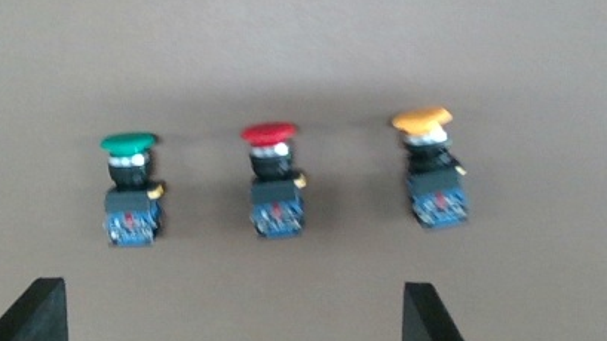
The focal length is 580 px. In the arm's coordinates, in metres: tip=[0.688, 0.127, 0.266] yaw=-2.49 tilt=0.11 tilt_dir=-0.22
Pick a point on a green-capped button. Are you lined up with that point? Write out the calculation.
Green-capped button: pixel (120, 144)
Spot straight below the gripper: (283, 162)
Error right in the image ≈ -0.115 m
Error up in the image ≈ 0.014 m
Image right, in the arm's axes = (cos(yaw), sin(yaw)) = (cos(-2.49), sin(-2.49)) = (-0.795, -0.606)
Image up, in the arm's axes = (-sin(yaw), cos(yaw)) = (0.606, -0.795)
Move = error right × image right + error up × image up = -0.115 × (-0.795, -0.606) + 0.014 × (0.606, -0.795) = (0.100, 0.059) m
Goal = tip + move = (0.688, 0.127) + (0.100, 0.059) = (0.788, 0.186) m
Distance to move = √(0.100² + 0.059²) = 0.116 m
Lined up (within 0.02 m)? 0.116 ≥ 0.02, so no
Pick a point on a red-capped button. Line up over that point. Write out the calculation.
Red-capped button: pixel (263, 134)
Spot straight below the gripper: (283, 162)
Error right in the image ≈ -0.014 m
Error up in the image ≈ 0.021 m
Image right, in the arm's axes = (cos(yaw), sin(yaw)) = (cos(-2.49), sin(-2.49)) = (-0.795, -0.606)
Image up, in the arm's axes = (-sin(yaw), cos(yaw)) = (0.606, -0.795)
Move = error right × image right + error up × image up = -0.014 × (-0.795, -0.606) + 0.021 × (0.606, -0.795) = (0.024, -0.008) m
Goal = tip + move = (0.688, 0.127) + (0.024, -0.008) = (0.712, 0.119) m
Distance to move = √(0.024² + (-0.008)²) = 0.025 m
Lined up already (within 0.02 m)? 0.025 ≥ 0.02, so no
